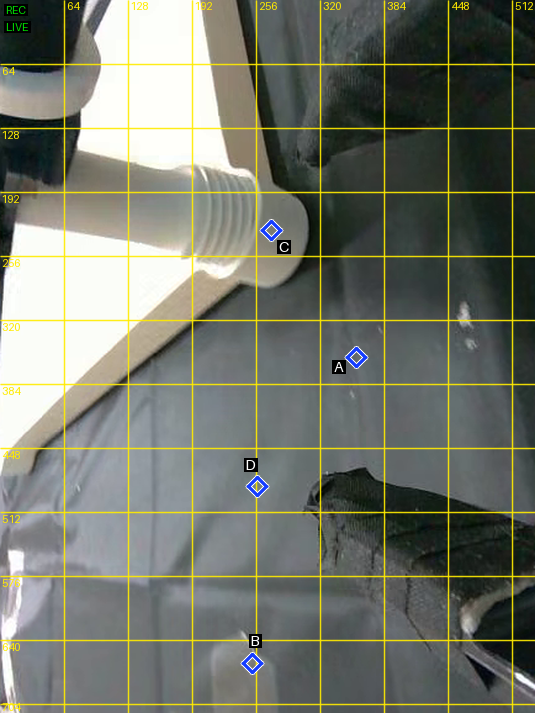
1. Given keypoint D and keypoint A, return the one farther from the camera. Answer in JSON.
{"answer": "keypoint D"}
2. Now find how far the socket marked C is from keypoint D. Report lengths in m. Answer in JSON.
{"answer_m": 0.111}
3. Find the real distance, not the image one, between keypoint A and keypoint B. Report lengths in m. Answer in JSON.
{"answer_m": 0.139}
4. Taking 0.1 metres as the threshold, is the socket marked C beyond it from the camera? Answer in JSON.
{"answer": true}
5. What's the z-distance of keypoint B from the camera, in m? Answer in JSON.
{"answer_m": 0.212}
